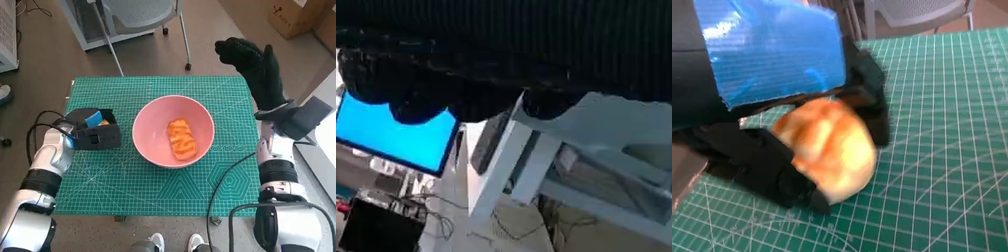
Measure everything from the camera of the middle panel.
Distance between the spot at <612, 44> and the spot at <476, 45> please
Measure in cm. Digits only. 1.9
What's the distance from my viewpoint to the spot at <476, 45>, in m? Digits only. 0.073
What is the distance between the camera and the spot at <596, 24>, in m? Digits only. 0.069
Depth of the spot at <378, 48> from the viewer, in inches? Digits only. 3.1
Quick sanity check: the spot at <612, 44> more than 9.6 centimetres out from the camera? no
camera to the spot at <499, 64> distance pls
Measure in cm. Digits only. 7.5
